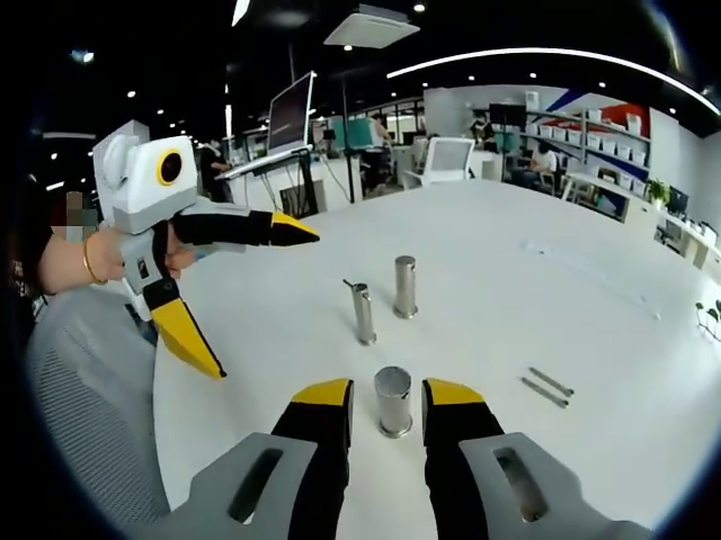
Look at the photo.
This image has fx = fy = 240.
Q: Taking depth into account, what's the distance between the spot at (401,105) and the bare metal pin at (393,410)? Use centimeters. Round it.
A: ~639 centimeters
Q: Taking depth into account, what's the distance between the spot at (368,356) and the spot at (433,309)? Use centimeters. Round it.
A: ~9 centimeters
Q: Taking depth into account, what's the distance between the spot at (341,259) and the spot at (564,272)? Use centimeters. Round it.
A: ~36 centimeters
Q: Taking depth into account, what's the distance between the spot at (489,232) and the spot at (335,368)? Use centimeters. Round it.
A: ~39 centimeters
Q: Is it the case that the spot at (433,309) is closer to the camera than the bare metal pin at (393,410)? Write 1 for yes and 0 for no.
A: 0
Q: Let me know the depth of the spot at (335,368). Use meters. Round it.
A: ~0.20 meters
